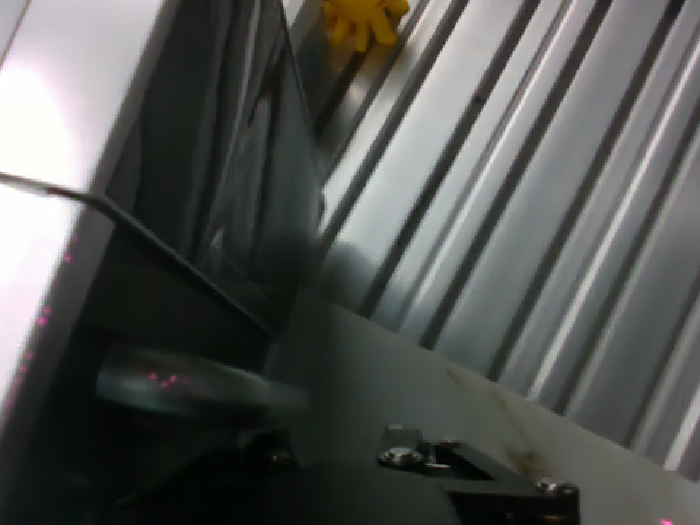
Query: In terms of distance from the camera, does the spot at column 648, row 44 exceed the spot at column 29, row 59? True or false?
Result: True
Query: In this picture, how far from the camera is the spot at column 487, row 37? I need it in cm. Round it. Number only.
Result: 41
Query: the depth at the spot at column 368, row 140? I need it in cm. Round it. Number only.
Result: 40
Query: Checking: how far is the spot at column 385, row 308 from my camera right now? I need it in cm. Round it. Number only.
Result: 38
Query: Quick one: depth of the spot at column 576, row 283? I need it in cm. Round it. Number only.
Result: 38
